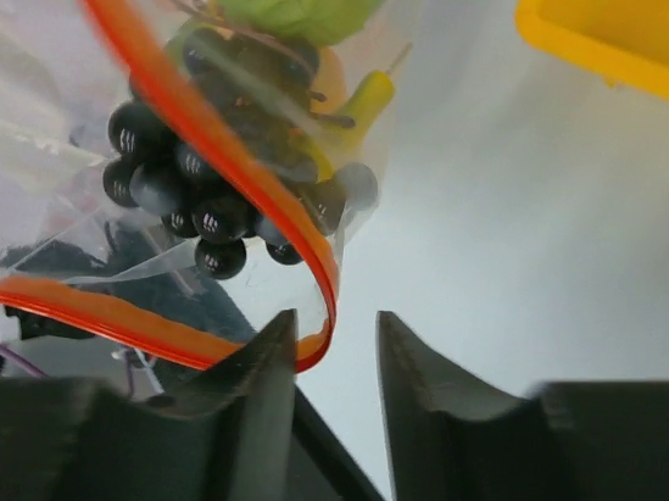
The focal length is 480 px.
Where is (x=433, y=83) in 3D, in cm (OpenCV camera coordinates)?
(7.3, -12.0, 34.6)

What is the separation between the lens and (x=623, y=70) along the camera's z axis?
0.22 metres

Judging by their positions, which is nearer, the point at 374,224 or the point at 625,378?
the point at 625,378

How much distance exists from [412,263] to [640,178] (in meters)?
0.15

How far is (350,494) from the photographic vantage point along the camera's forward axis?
1.303ft

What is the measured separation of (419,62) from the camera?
1.156 ft

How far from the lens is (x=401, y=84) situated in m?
0.36

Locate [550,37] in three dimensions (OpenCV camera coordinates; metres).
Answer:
(0.106, -0.104, 0.232)

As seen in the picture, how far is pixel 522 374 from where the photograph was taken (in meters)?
0.31

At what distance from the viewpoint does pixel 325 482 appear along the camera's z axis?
411 mm

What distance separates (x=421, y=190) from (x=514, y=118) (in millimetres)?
81

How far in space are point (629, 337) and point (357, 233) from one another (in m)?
0.20

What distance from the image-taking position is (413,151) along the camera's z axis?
1.174 feet

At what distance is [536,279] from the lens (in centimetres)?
30.4

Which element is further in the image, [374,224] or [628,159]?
[374,224]

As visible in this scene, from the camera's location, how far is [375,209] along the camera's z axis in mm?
379

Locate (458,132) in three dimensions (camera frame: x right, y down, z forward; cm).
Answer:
(8.8, -8.2, 33.5)

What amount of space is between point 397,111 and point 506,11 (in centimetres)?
9.7

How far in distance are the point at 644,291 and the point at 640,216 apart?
42mm

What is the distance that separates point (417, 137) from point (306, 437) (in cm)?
26.9
